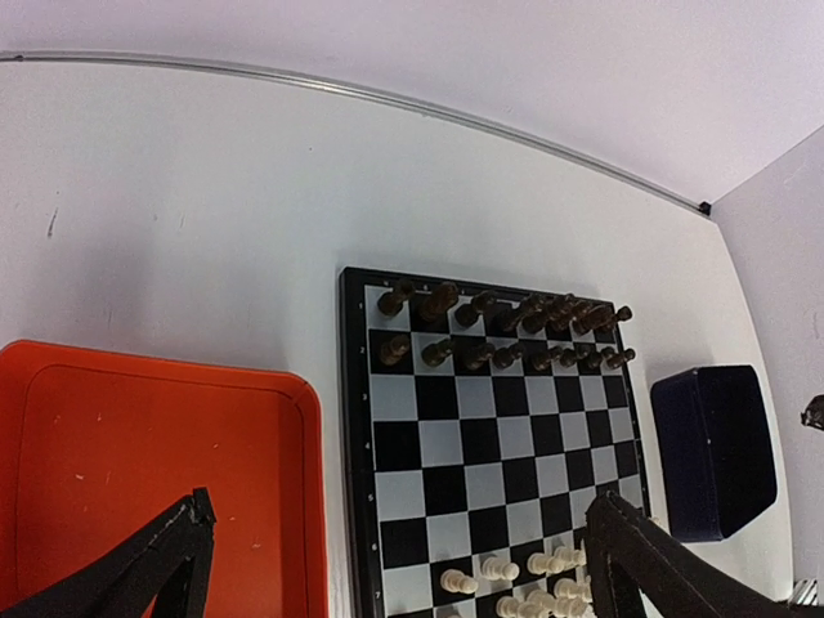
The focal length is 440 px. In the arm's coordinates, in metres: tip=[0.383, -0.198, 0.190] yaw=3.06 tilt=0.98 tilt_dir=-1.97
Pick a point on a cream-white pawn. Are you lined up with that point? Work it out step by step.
Cream-white pawn: at (453, 580)
Going straight down, the gripper lands at: (275, 511)
Gap right in the image ≈ 0.111 m
Gap up in the image ≈ -0.045 m
Image right, in the arm's axes = (cos(yaw), sin(yaw)) = (cos(3.06), sin(3.06)) = (-0.997, 0.082)
Image up, in the arm's axes = (-sin(yaw), cos(yaw)) = (-0.082, -0.997)
Move = gap right × image right + gap up × image up = 0.111 × (-0.997, 0.082) + (-0.045) × (-0.082, -0.997) = (-0.107, 0.054) m
Target = tip + move = (0.383, -0.198) + (-0.107, 0.054) = (0.276, -0.144) m
Distance to move = √((-0.107)² + 0.054²) = 0.120 m
Lined up (within 0.02 m)? 0.120 ≥ 0.02, so no
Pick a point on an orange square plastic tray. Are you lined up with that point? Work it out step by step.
Orange square plastic tray: at (110, 437)
Going straight down, the gripper lands at: (275, 511)
Gap right in the image ≈ -0.107 m
Gap up in the image ≈ 0.030 m
Image right, in the arm's axes = (cos(yaw), sin(yaw)) = (cos(3.06), sin(3.06)) = (-0.997, 0.082)
Image up, in the arm's axes = (-sin(yaw), cos(yaw)) = (-0.082, -0.997)
Move = gap right × image right + gap up × image up = -0.107 × (-0.997, 0.082) + 0.030 × (-0.082, -0.997) = (0.104, -0.039) m
Target = tip + move = (0.383, -0.198) + (0.104, -0.039) = (0.487, -0.237) m
Distance to move = √(0.104² + (-0.039)²) = 0.111 m
Lined up (within 0.02 m)? 0.111 ≥ 0.02, so no
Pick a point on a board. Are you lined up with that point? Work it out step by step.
Board: at (484, 462)
Going straight down, the gripper lands at: (275, 511)
Gap right in the image ≈ 0.140 m
Gap up in the image ≈ 0.035 m
Image right, in the arm's axes = (cos(yaw), sin(yaw)) = (cos(3.06), sin(3.06)) = (-0.997, 0.082)
Image up, in the arm's axes = (-sin(yaw), cos(yaw)) = (-0.082, -0.997)
Move = gap right × image right + gap up × image up = 0.140 × (-0.997, 0.082) + 0.035 × (-0.082, -0.997) = (-0.142, -0.023) m
Target = tip + move = (0.383, -0.198) + (-0.142, -0.023) = (0.241, -0.221) m
Distance to move = √((-0.142)² + (-0.023)²) = 0.144 m
Lined up (within 0.02 m)? 0.144 ≥ 0.02, so no
